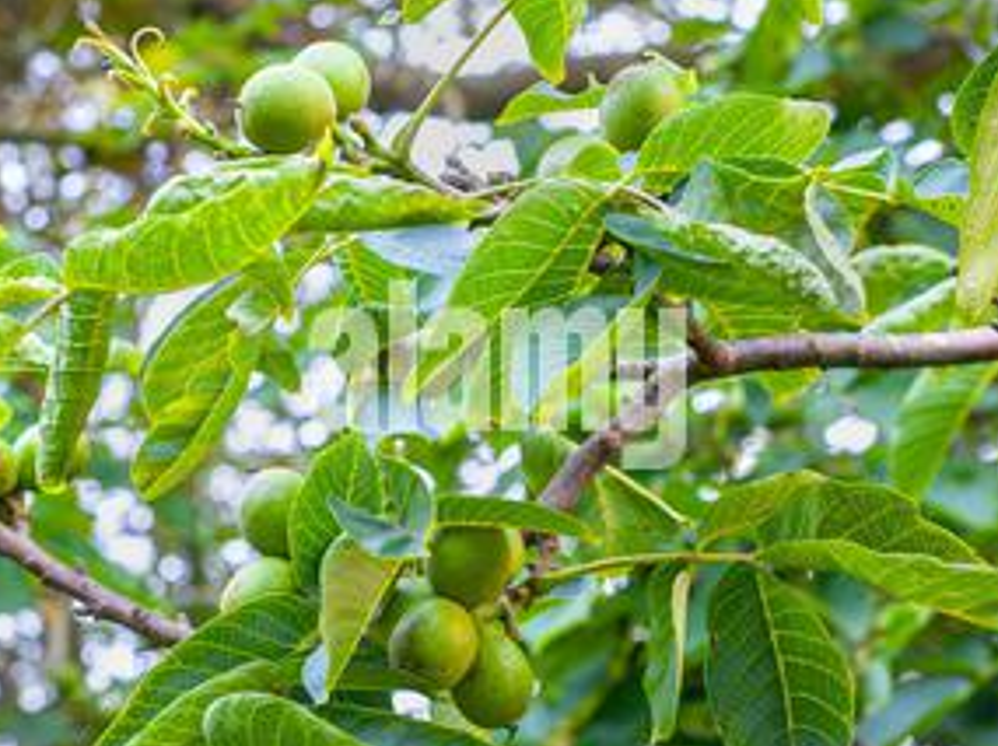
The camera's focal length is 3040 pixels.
[INFO] the green walnut seen at column 495, row 681 camera range: 116.8 cm
[INFO] distance camera to the tree branch seen at column 33, row 555: 128.2 cm
[INFO] estimated depth of the spot at column 463, row 323: 113.4 cm
[INFO] distance camera to the spot at column 281, row 127: 115.3 cm
[INFO] camera range to the spot at column 807, row 264: 111.8 cm
[INFO] true distance the tree branch seen at column 33, row 555 to the green walnut seen at column 495, row 681: 23.0 cm
[INFO] sensor-to-spot at column 460, row 649 distance: 114.6 cm
